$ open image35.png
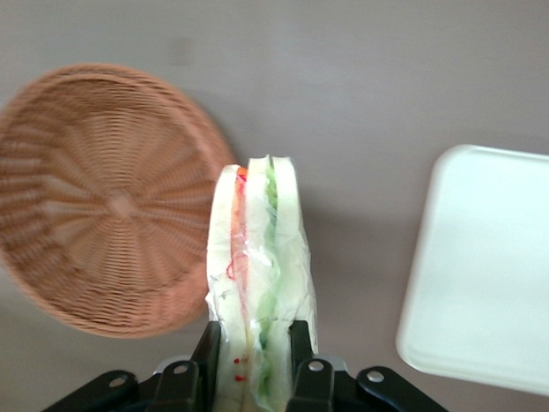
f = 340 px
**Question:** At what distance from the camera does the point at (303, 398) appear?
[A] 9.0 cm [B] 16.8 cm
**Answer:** A

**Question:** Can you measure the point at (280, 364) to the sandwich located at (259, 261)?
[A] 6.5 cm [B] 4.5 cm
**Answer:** B

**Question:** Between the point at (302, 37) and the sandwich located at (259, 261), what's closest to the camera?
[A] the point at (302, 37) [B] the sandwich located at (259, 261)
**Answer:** B

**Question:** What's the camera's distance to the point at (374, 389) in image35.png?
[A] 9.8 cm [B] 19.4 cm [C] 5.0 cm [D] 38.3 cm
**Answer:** A

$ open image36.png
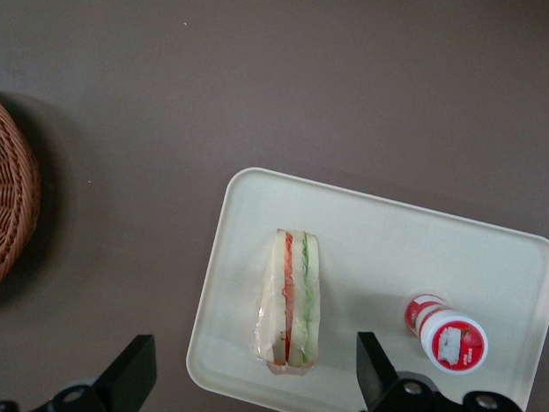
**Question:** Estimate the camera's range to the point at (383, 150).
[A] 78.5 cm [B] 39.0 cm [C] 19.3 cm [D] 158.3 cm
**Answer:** B

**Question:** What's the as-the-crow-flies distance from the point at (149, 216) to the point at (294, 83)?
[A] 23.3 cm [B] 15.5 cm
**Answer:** A

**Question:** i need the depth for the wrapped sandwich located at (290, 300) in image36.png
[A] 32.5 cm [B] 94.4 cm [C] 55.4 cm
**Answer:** A

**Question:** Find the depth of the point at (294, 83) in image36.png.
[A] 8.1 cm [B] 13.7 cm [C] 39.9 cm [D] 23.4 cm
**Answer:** C

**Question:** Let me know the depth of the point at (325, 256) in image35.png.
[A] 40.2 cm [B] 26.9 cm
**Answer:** A

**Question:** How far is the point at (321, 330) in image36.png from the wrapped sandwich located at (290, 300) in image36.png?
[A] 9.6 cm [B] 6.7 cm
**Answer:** A

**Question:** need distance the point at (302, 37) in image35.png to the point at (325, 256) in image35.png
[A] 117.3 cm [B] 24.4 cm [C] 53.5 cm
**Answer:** B

